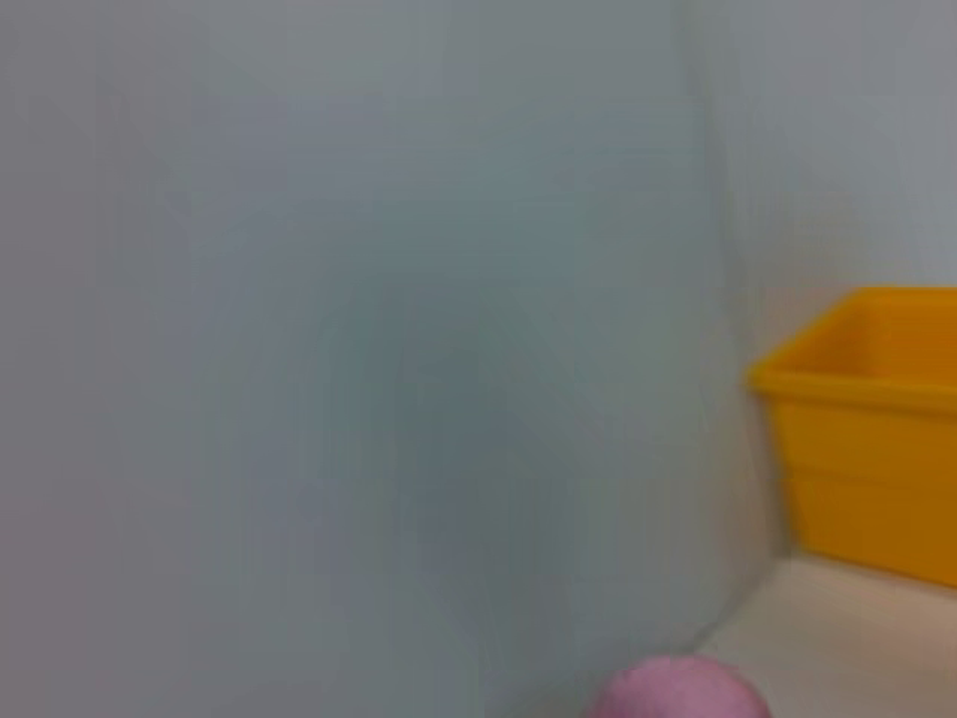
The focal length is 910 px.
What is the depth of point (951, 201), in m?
0.67
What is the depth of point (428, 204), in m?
0.34
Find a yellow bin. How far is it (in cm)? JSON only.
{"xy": [859, 392], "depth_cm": 44.6}
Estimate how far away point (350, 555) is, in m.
0.33
